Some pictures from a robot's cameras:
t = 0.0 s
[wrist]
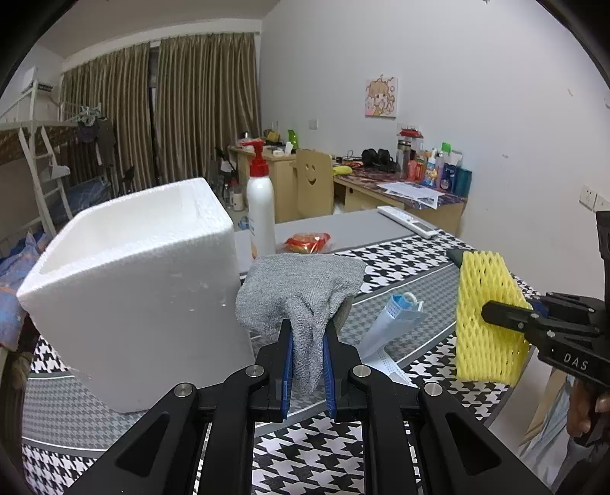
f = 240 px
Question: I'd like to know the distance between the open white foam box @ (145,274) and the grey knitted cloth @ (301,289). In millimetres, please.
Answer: 88 millimetres.

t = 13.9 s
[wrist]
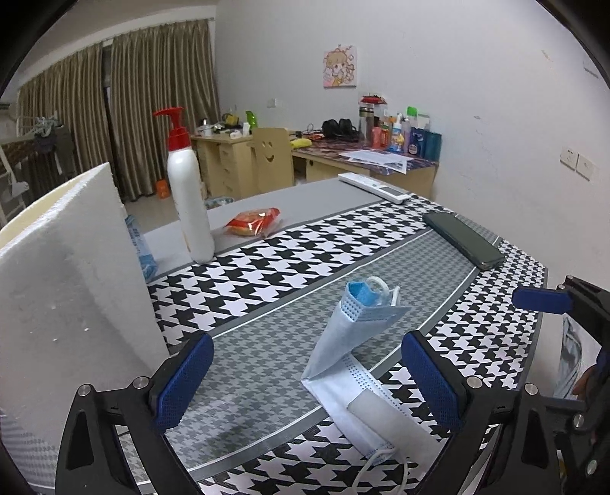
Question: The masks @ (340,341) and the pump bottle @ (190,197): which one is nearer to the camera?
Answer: The masks.

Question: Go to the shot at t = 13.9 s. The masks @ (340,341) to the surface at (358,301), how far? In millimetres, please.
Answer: 31 millimetres.

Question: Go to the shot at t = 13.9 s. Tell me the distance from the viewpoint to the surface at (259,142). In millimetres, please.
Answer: 1078 millimetres.

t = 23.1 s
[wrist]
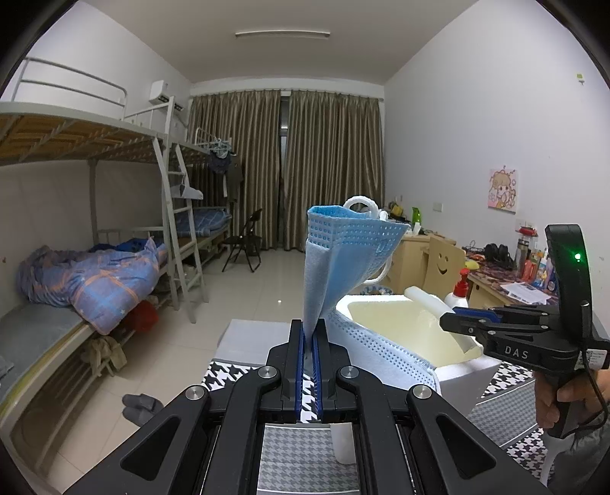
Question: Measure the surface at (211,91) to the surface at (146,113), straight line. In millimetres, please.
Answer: 1464 millimetres.

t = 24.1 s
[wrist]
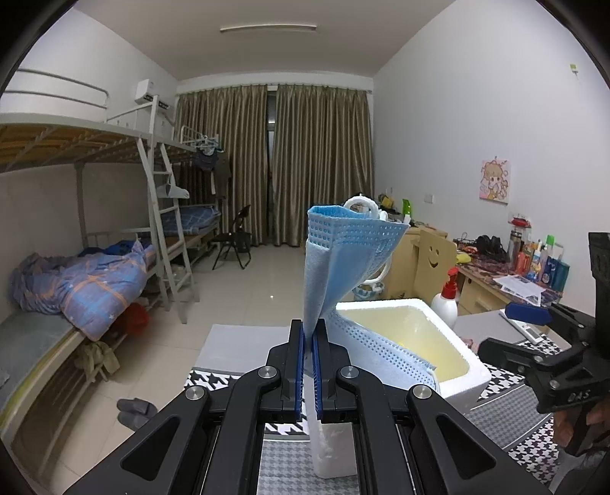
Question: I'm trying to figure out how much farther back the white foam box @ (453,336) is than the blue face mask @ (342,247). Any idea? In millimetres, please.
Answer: 141 millimetres.

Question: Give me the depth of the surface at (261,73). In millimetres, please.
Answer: 2808 millimetres.

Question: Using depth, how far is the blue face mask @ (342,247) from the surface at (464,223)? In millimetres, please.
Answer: 1950 millimetres.

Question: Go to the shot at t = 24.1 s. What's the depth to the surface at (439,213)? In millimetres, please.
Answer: 1883 millimetres.

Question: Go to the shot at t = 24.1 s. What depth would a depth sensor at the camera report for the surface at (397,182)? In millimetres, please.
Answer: 2716 millimetres.

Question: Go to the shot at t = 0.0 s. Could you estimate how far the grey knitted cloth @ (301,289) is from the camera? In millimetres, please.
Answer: 120 millimetres.

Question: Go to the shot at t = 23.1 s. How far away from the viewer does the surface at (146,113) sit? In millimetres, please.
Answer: 1976 millimetres.

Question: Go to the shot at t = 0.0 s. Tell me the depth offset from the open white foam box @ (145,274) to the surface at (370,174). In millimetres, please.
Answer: 1004 millimetres.

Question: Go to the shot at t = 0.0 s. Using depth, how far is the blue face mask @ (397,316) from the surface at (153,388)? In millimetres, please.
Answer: 216 millimetres.

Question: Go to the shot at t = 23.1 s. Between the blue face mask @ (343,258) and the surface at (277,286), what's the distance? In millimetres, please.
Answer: 2444 millimetres.

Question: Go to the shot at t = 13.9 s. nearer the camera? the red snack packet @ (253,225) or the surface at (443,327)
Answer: The surface at (443,327).

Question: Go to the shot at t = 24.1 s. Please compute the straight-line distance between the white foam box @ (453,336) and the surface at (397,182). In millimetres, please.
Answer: 2912 millimetres.

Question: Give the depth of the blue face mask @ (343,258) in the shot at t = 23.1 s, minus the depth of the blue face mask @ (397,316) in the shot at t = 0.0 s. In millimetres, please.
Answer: -92 millimetres.

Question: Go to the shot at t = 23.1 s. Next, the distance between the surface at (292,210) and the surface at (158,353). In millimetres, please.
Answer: 2889 millimetres.

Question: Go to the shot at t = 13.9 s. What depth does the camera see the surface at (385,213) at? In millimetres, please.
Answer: 402 millimetres.

